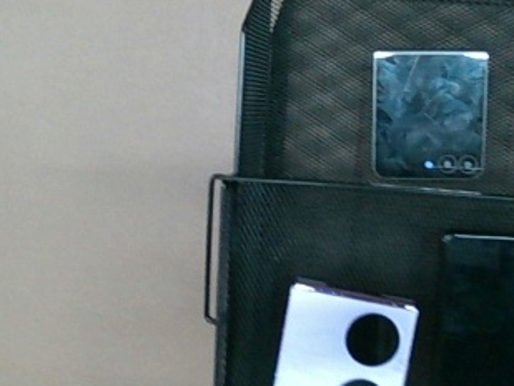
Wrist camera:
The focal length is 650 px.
Can I get the width of the phone at (x=431, y=94)? 7.1 centimetres.
